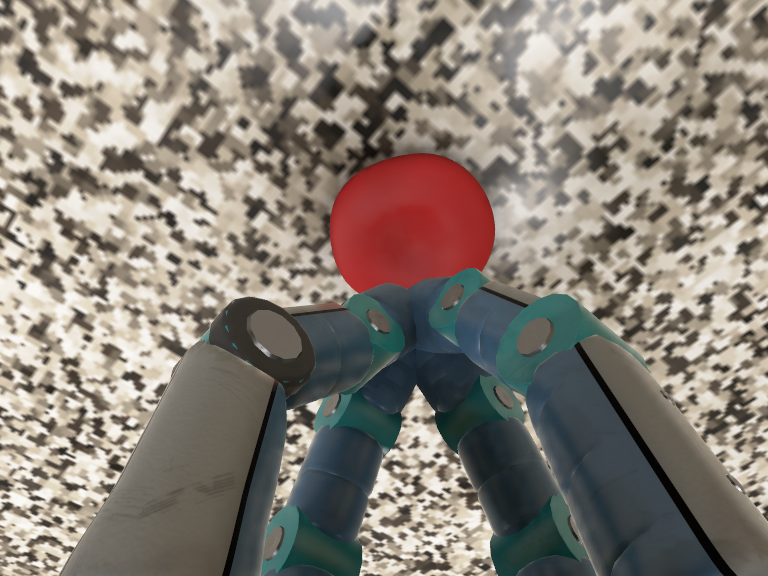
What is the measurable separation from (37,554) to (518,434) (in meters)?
0.294

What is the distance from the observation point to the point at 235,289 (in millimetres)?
203

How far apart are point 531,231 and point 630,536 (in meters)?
0.149

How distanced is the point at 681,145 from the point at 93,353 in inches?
8.71

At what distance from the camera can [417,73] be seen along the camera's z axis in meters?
0.163

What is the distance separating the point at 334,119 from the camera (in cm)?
17.1

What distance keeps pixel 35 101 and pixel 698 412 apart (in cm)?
26.6

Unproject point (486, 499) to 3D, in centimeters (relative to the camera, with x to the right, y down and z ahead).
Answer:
(1.9, 4.0, 10.6)

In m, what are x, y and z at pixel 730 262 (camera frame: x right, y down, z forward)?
(0.120, -0.009, 0.196)

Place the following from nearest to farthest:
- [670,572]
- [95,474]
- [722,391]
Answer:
[670,572], [722,391], [95,474]

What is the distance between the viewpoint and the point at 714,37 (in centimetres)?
15.8

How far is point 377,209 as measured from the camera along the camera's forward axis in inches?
6.68

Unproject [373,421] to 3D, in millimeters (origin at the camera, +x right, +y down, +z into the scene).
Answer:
(-2, 27, 115)

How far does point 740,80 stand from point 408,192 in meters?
0.101

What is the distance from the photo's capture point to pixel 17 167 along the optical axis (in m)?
0.179

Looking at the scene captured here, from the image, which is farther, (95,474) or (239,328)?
(95,474)

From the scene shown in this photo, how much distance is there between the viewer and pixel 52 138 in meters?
0.174

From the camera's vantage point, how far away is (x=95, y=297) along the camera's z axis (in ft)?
0.675

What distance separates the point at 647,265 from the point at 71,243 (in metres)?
0.200

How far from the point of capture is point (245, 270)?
199 millimetres

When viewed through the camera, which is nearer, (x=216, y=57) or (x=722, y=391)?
(x=216, y=57)

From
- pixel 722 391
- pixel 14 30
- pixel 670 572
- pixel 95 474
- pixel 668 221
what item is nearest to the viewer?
pixel 670 572

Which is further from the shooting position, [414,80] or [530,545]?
[414,80]
